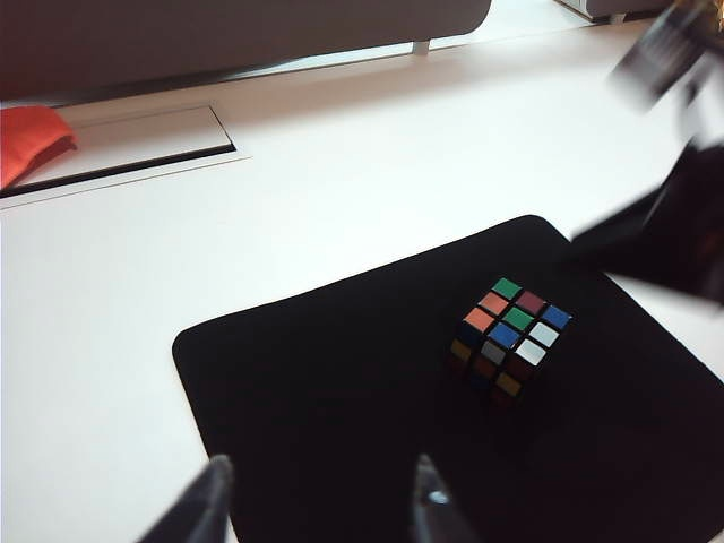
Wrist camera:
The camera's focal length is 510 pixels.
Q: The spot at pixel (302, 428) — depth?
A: 34.0 centimetres
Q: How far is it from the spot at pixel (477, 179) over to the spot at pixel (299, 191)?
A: 19.1 centimetres
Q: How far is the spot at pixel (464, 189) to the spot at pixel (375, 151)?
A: 10.9 centimetres
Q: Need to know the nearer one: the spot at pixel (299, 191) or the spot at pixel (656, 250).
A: The spot at pixel (656, 250)
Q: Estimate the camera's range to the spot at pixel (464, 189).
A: 53.7 centimetres
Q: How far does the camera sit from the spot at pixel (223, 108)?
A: 59.3 centimetres
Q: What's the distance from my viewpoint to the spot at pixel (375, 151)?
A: 56.7 centimetres
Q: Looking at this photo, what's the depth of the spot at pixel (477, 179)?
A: 55.0 centimetres
